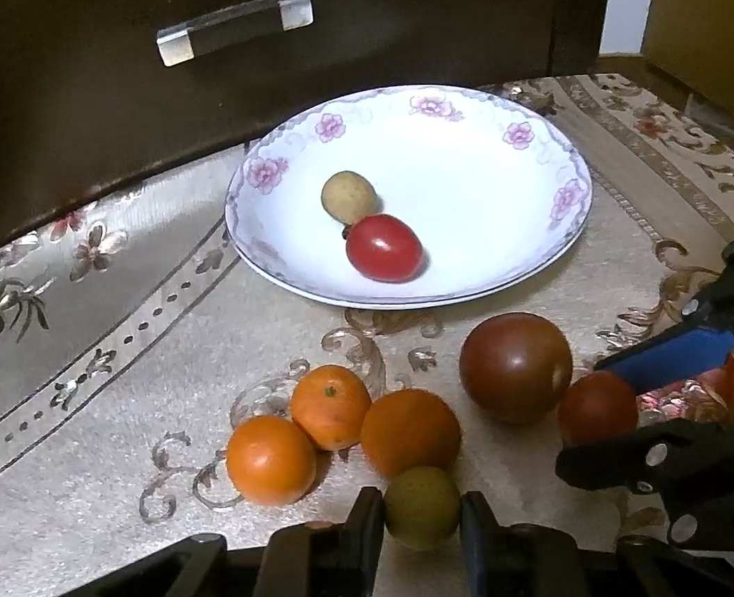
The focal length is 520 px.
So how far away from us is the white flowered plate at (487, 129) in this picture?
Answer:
It's 29.0 centimeters away.
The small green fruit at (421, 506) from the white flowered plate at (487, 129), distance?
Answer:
I get 22.9 centimeters.
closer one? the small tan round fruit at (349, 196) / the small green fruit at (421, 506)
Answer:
The closer one is the small green fruit.
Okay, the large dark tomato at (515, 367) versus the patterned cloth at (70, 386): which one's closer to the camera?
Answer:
It's the large dark tomato.
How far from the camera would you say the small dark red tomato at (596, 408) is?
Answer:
15.2 centimeters from the camera.
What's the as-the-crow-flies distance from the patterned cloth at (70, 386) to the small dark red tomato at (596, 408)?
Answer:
Approximately 23.4 centimeters.
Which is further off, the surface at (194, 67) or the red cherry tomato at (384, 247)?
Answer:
The surface at (194, 67) is the more distant one.
